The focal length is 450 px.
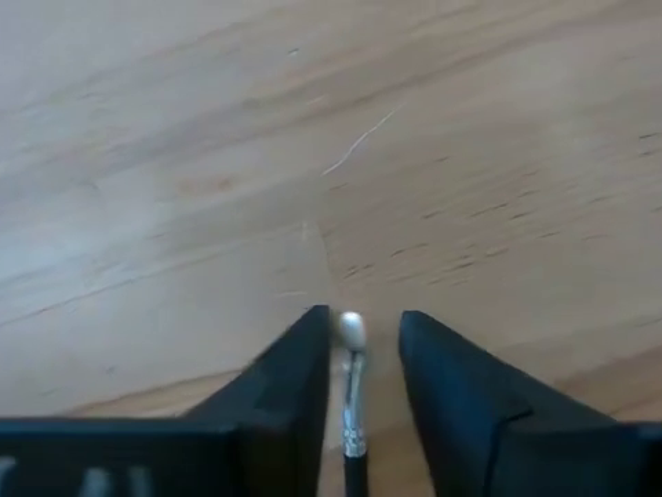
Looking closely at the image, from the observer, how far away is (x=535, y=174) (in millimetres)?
93

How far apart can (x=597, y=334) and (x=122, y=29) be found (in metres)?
0.122

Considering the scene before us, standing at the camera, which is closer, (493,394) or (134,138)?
(493,394)

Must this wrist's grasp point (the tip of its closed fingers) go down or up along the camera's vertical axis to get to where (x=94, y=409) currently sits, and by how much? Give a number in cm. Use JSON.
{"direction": "down", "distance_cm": 2.2}

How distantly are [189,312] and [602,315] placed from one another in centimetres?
9.5

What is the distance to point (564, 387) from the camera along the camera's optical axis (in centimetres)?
10.4

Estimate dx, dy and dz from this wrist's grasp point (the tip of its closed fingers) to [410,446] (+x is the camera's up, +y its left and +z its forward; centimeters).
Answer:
(-2.9, -0.9, 0.2)

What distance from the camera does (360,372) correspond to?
107mm

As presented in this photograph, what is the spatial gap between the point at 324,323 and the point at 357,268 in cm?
1.5

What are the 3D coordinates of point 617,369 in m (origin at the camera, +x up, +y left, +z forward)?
(-0.028, -0.066, 0.102)

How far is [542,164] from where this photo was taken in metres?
0.092

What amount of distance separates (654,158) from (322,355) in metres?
0.078

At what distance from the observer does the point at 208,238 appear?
0.102m

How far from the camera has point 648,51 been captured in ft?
0.279

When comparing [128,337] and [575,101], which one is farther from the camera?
[128,337]

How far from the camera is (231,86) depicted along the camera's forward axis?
9.3 cm

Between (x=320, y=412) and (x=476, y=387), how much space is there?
0.031 meters

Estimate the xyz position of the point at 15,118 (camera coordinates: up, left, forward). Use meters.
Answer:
(0.029, 0.069, 0.098)

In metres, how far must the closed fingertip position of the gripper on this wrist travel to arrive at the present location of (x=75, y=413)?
0.082

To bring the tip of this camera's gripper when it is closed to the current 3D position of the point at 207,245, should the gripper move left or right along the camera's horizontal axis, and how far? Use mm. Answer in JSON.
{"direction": "left", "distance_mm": 39}

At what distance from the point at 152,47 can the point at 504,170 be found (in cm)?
7.7

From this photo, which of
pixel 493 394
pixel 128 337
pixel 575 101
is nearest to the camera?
pixel 493 394

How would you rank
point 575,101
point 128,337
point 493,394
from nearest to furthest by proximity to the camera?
point 493,394, point 575,101, point 128,337

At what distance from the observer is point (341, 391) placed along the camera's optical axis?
10.9cm

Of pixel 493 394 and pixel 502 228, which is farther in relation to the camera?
pixel 502 228

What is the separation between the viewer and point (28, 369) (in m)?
0.114

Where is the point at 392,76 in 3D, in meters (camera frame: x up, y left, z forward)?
(0.035, -0.012, 0.090)
